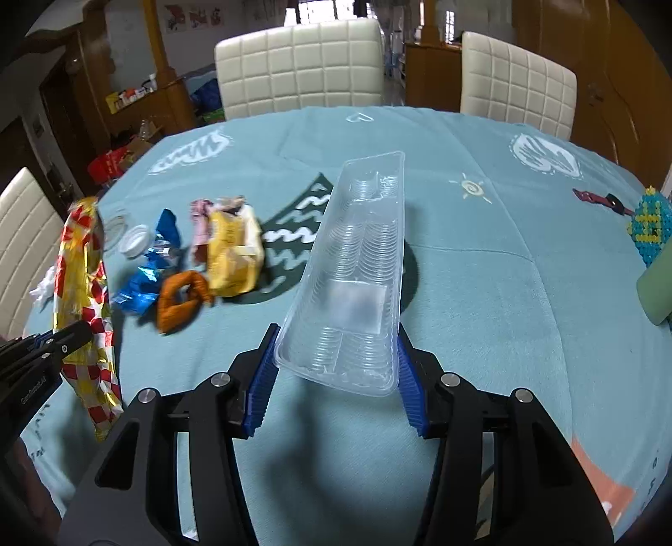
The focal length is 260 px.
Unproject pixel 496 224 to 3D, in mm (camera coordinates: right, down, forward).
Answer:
(144, -40, 198)

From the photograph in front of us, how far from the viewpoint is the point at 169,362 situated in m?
0.141

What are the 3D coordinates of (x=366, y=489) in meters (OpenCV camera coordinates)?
(0.016, 0.109, 0.093)

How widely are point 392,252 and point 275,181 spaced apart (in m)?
0.166

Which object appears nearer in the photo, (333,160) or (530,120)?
(333,160)

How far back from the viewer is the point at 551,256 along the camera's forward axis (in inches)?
6.74

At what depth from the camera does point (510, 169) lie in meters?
0.261

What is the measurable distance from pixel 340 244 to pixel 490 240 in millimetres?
128

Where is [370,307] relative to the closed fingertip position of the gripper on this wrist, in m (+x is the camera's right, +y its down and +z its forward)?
(0.018, -0.016, 0.007)

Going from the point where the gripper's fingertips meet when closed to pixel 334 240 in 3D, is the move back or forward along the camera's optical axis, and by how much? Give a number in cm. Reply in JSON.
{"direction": "forward", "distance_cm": 3.4}

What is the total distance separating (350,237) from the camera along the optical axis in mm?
166

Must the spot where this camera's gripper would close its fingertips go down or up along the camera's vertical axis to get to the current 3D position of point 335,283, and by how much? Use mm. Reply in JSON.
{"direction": "up", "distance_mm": 29}

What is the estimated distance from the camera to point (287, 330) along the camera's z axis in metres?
0.115

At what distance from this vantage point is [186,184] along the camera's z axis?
0.287 meters

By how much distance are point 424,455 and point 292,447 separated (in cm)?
6.8

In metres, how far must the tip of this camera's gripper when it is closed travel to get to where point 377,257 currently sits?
0.057

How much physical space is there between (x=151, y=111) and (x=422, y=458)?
259.1cm

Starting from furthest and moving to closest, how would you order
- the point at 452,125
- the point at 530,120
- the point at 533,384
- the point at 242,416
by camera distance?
the point at 530,120, the point at 452,125, the point at 533,384, the point at 242,416

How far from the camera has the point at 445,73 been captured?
4.025 ft

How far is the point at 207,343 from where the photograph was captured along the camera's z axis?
150 millimetres

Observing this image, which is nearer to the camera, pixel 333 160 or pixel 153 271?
pixel 153 271

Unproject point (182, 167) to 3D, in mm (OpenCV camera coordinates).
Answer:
(-235, -157, 325)

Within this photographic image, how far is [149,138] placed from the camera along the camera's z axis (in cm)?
153.9

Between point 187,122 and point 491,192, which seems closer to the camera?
point 491,192

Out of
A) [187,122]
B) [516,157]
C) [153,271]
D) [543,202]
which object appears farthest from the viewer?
[187,122]

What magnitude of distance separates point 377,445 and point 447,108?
193.8cm

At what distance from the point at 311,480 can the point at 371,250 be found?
137mm
